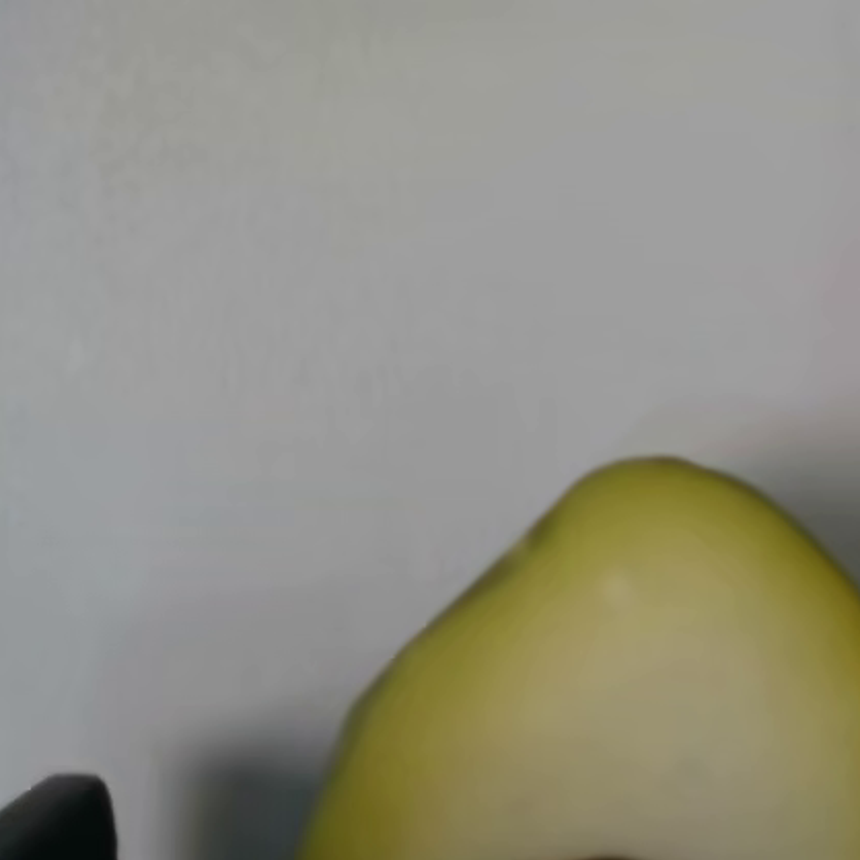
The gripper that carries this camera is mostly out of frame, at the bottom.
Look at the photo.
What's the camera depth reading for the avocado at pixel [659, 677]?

Approx. 9 cm.

